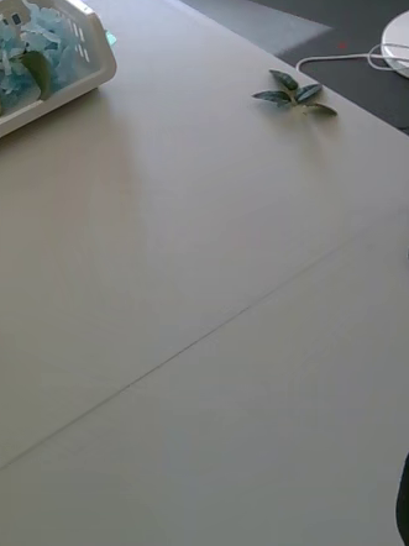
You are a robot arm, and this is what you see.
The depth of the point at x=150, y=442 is 47.4 cm.
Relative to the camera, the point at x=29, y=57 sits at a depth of 74.4 cm.
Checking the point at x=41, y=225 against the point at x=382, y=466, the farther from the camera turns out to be the point at x=41, y=225.
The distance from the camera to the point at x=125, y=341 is 53.7 cm.
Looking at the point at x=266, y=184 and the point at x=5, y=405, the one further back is the point at x=266, y=184.
